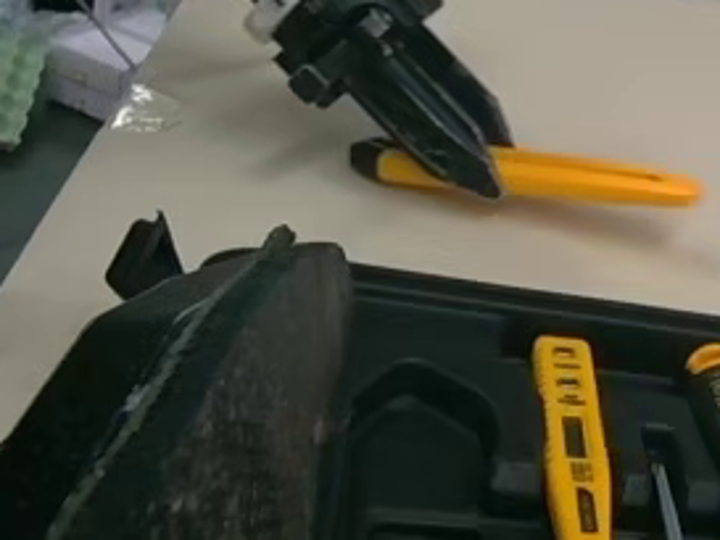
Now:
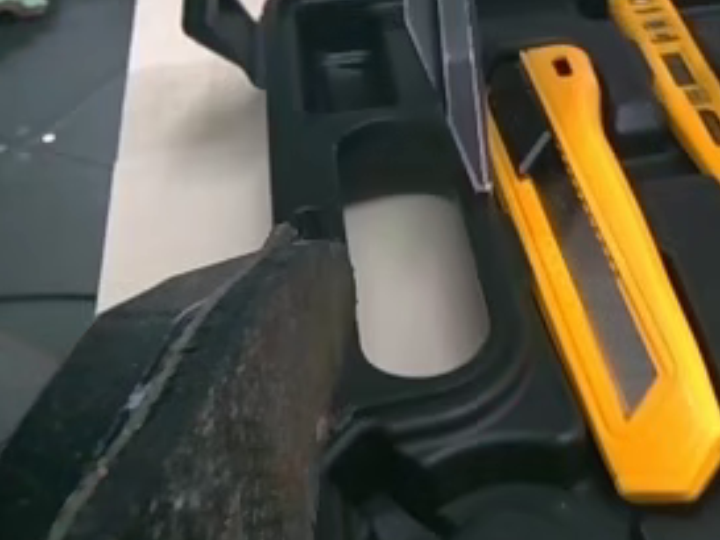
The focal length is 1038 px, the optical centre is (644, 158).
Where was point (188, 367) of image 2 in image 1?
on the gripper
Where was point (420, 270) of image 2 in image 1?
out of view
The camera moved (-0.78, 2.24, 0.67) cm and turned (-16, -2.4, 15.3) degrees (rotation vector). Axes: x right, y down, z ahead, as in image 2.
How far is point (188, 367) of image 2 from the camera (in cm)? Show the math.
In image 1: it moves with the camera, so can't triangulate
Depth ≈ 6.8 cm
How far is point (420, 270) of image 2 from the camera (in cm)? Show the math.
In image 1: out of view, so can't triangulate
Depth ≈ 24.0 cm
